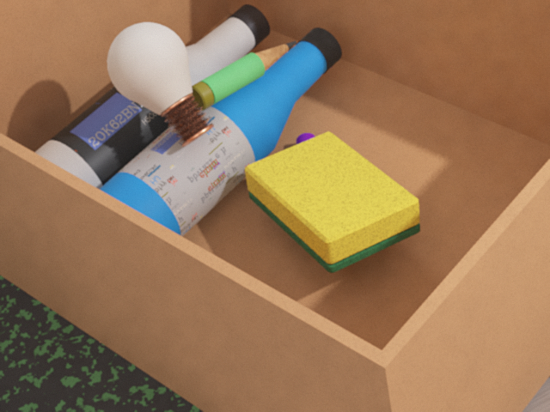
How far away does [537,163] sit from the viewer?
78.4 centimetres

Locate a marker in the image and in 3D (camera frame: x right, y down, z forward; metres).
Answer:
(236, 75), at (-0.026, -0.087, 0.778)

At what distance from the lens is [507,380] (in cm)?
61.9

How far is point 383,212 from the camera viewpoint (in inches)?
27.62

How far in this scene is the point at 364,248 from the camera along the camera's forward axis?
70.4cm

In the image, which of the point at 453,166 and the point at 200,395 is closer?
the point at 200,395

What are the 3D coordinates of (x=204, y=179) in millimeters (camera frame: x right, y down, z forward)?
(-46, -17, 761)

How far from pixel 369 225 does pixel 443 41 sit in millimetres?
169

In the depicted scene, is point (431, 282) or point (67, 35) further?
point (67, 35)

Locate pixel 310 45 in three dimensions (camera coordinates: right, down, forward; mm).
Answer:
(26, -115, 836)

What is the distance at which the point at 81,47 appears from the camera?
0.836 meters

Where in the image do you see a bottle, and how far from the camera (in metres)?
[227, 147], 0.771 metres

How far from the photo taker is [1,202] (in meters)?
0.690

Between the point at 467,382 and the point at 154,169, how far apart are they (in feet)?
0.891

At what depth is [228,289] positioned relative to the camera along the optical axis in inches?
21.57

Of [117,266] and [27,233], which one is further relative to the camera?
[27,233]

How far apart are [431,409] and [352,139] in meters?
0.312

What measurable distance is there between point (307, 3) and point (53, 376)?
33.7 cm

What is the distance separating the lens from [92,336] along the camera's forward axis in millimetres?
747
